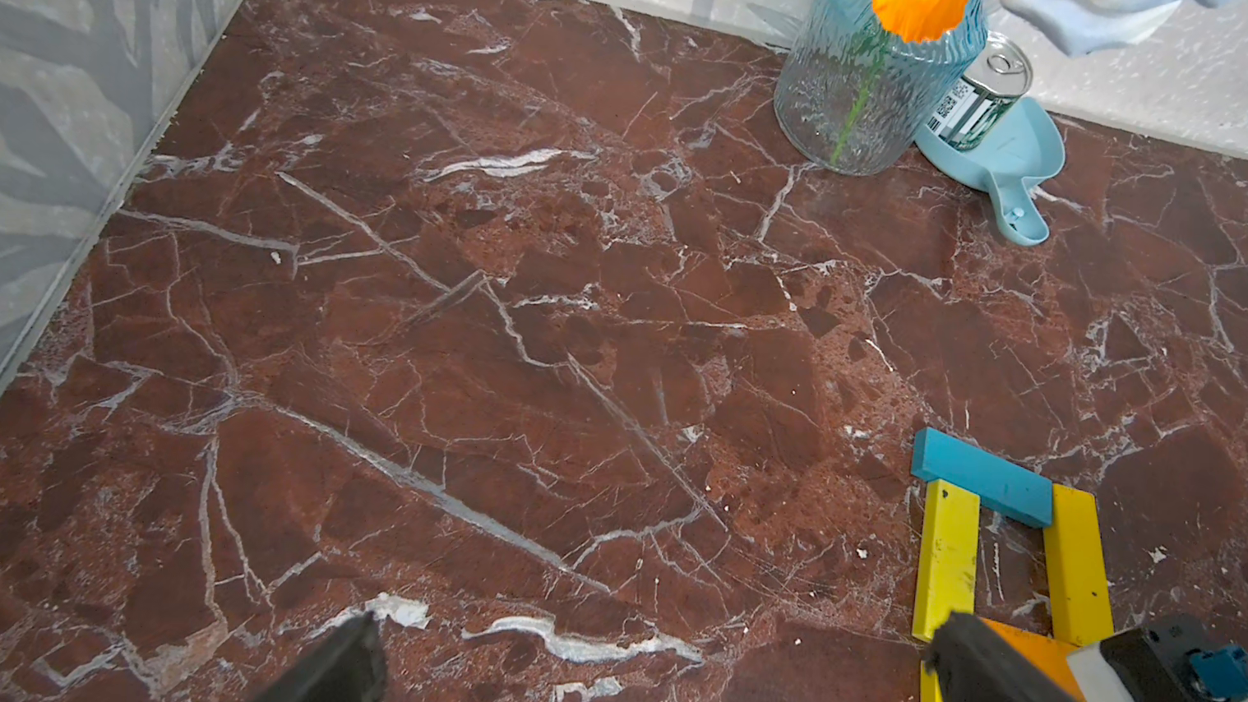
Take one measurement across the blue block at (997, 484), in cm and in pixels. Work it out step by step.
Physical size ≈ 9.6 cm
Edges: (914, 448), (1052, 508)
Size in pixels = √((1052 − 914)² + (508 − 448)²) = 150 px
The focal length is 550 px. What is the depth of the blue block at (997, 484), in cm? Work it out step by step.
Depth = focal length × physical size ÷ size in pixels = 550 × 9.6 ÷ 150 = 35.2 cm
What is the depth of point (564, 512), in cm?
31.6
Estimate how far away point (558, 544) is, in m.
0.309
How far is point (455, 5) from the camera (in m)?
0.461
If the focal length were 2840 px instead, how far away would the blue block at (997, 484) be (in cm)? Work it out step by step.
Depth = focal length × physical size ÷ size in pixels = 2840 × 9.6 ÷ 150 = 181.8 cm
